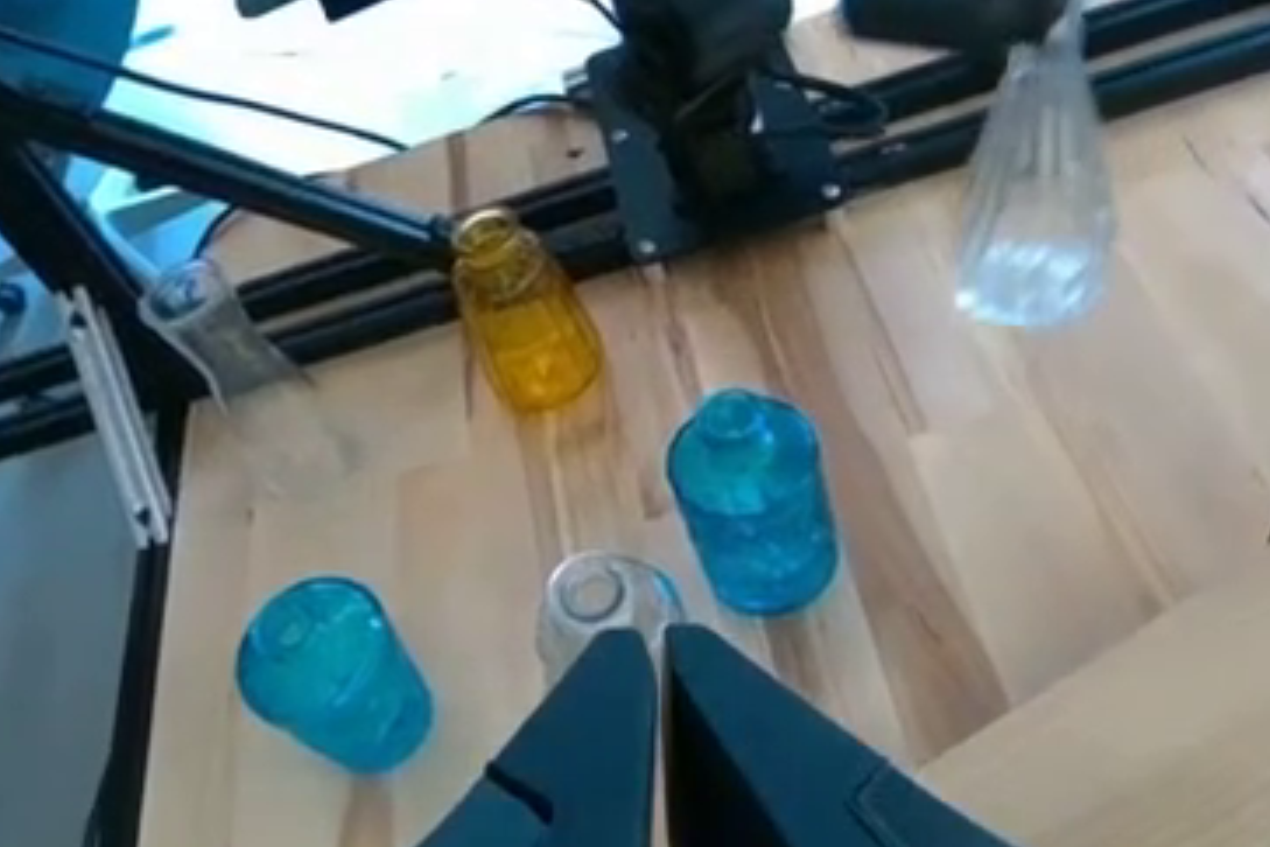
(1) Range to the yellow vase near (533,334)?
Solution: Estimated at 59.5 cm.
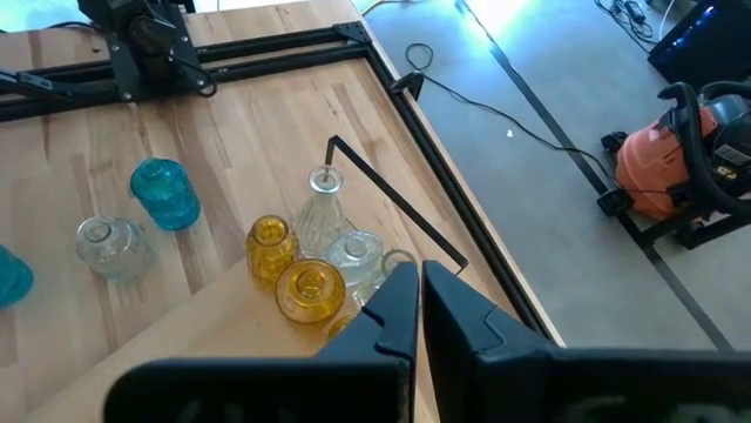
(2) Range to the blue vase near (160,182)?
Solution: Estimated at 45.5 cm.
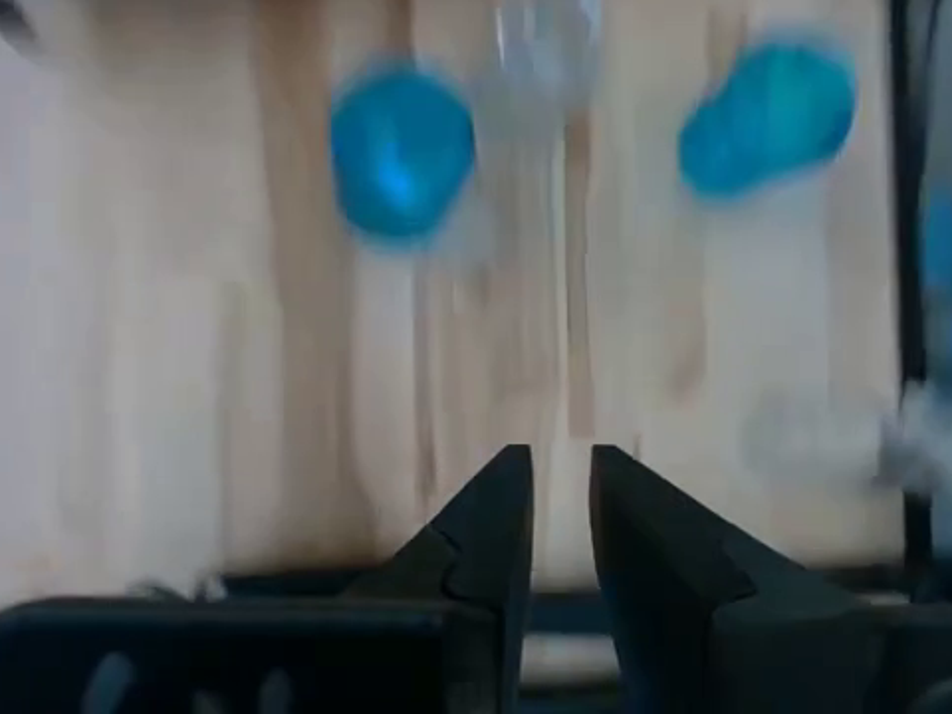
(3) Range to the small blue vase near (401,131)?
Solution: Estimated at 26.4 cm.
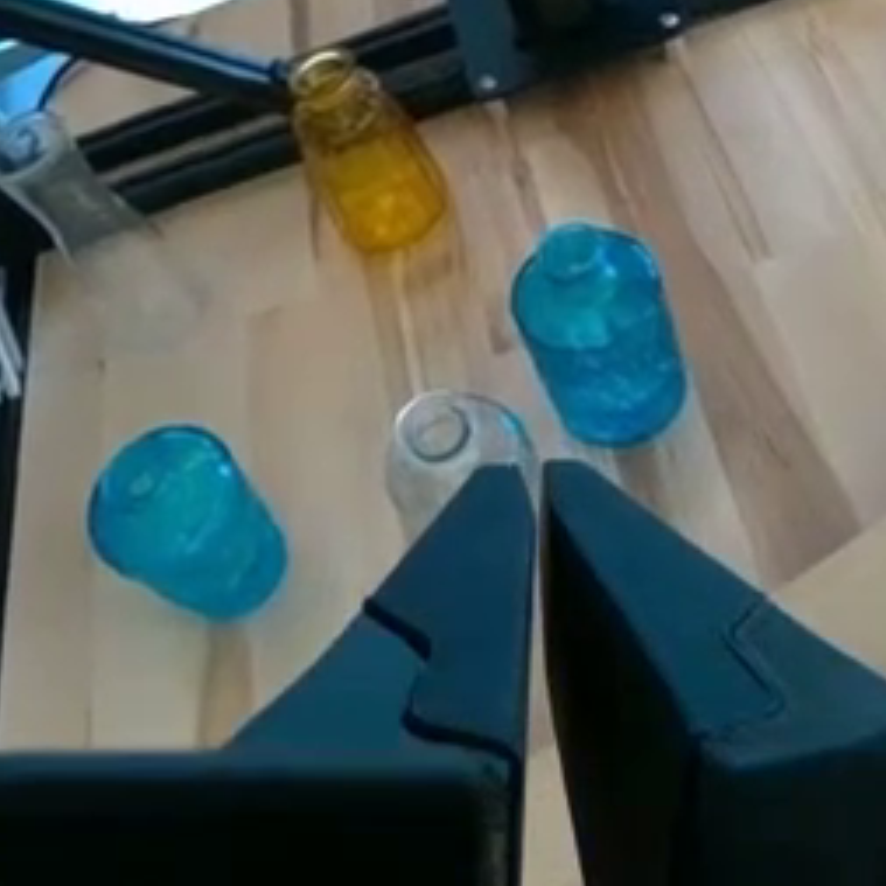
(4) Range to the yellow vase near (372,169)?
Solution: Estimated at 59.3 cm.
